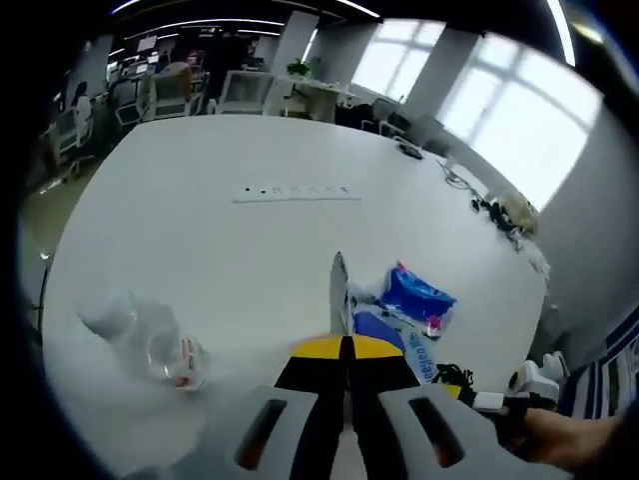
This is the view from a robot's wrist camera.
the power strip at pixel (298, 192) z distance from camera: 43.4cm
the spot at pixel (332, 180) z-depth: 51.7cm
the spot at pixel (359, 241) camera depth: 39.6cm
direct distance the power strip at pixel (298, 192)–the spot at pixel (353, 272): 21.4cm
camera depth of the blue packet at pixel (414, 298): 30.5cm
